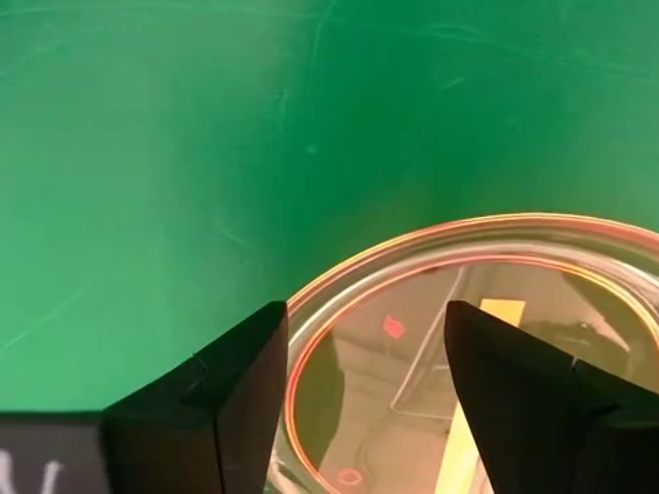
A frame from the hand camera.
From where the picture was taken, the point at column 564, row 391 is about 6 centimetres away.
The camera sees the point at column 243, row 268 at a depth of 11 centimetres.
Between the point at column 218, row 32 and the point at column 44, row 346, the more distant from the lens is the point at column 44, row 346.
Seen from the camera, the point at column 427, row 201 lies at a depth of 11 centimetres.
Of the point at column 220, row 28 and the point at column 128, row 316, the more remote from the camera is the point at column 128, row 316.
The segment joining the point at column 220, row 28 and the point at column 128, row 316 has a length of 8 centimetres.
